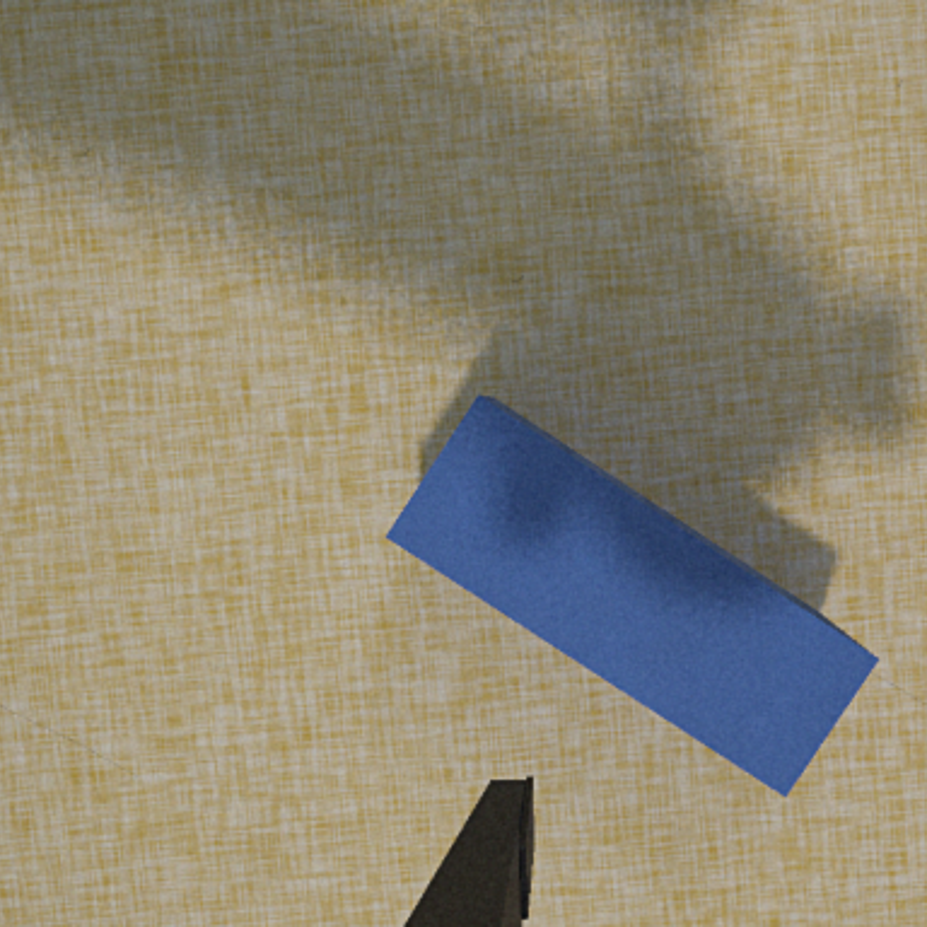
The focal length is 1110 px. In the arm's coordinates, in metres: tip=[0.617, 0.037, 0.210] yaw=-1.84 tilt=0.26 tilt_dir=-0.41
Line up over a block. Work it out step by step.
Block: at (633, 595)
Where the gripper would land: (687, 631)
Error right in the image ≈ -0.014 m
Error up in the image ≈ 0.010 m
Image right, in the arm's axes = (cos(yaw), sin(yaw)) = (cos(-1.84), sin(-1.84)) = (-0.266, -0.964)
Image up, in the arm's axes = (-sin(yaw), cos(yaw)) = (0.964, -0.266)
Move = error right · image right + error up · image up = -0.014 · (-0.266, -0.964) + 0.010 · (0.964, -0.266) = (0.013, 0.011) m
Goal = tip + move = (0.617, 0.037) + (0.013, 0.011) = (0.630, 0.048) m
Length of the move = √(0.013² + 0.011²) = 0.017 m
Lined up to begin with (within 0.02 m)? 0.017 < 0.02, so yes
